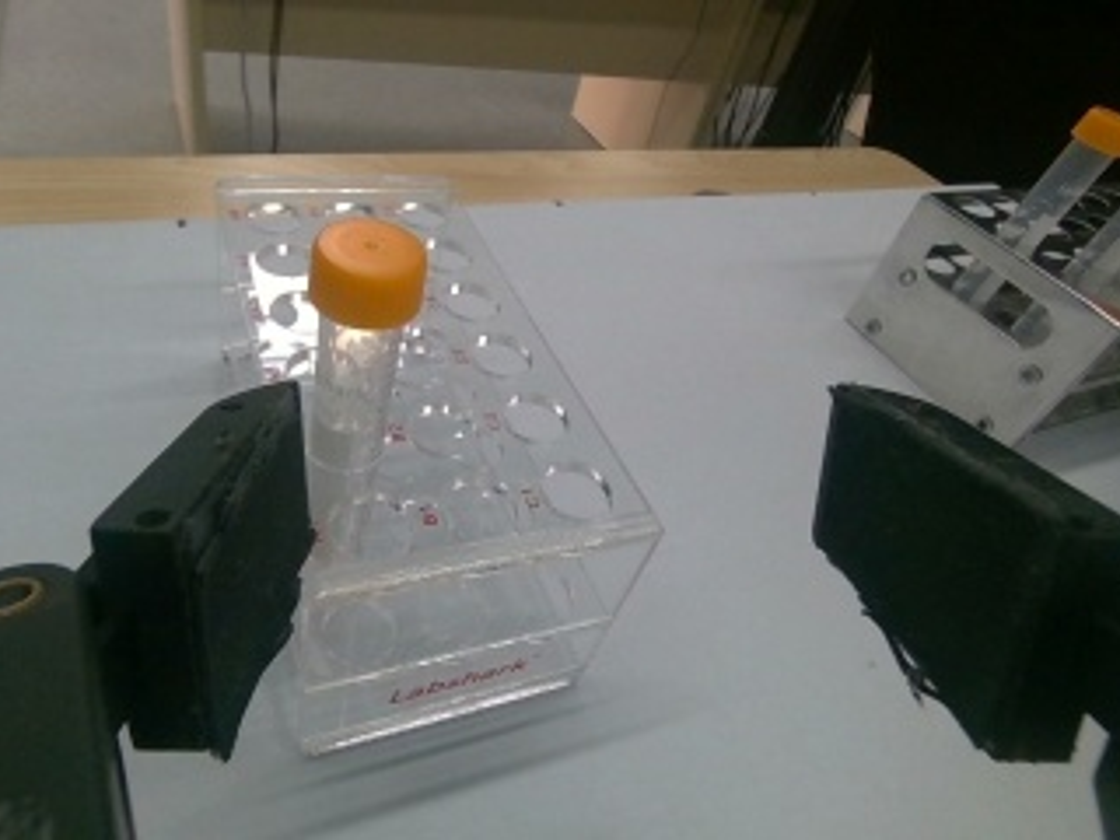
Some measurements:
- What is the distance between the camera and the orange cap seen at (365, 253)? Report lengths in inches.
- 5.3 in.
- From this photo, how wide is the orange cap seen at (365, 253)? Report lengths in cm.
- 2.0 cm.
